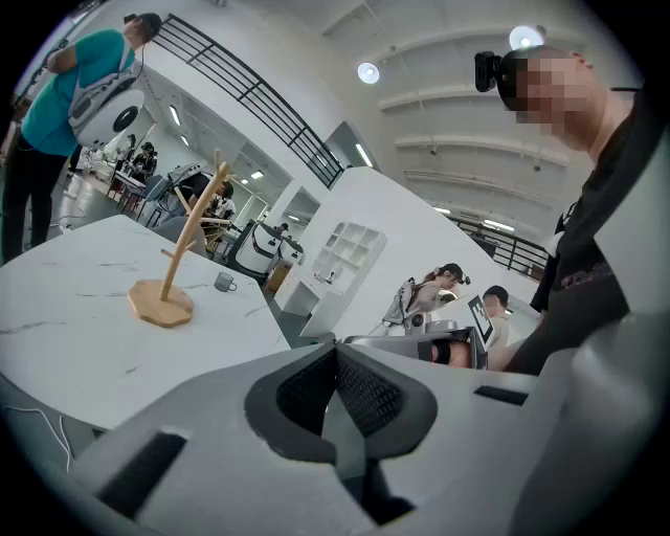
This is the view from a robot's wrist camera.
[request] For this photo, is the surface at column 339, row 214 or the surface at column 248, row 275 closer to the camera?
[reply] the surface at column 248, row 275
[request] I need the actual distance from the surface at column 266, row 136 to the surface at column 335, row 332, not the on-screen one. Roughly is fine.
[reply] 404 cm
[request] How far do you reckon the surface at column 335, row 299 is from the surface at column 248, row 275? Roughly is fine.
[reply] 159 cm
[request] Measure the surface at column 375, row 287 to the surface at column 339, row 214, straight line. Roughly is fine.
[reply] 182 cm
[request] Which is closer: the surface at column 266, row 136, the surface at column 335, row 299?
[reply] the surface at column 335, row 299
[request] Guess how far the surface at column 335, row 332 is from the lens. Roughly is fine.
[reply] 234 cm
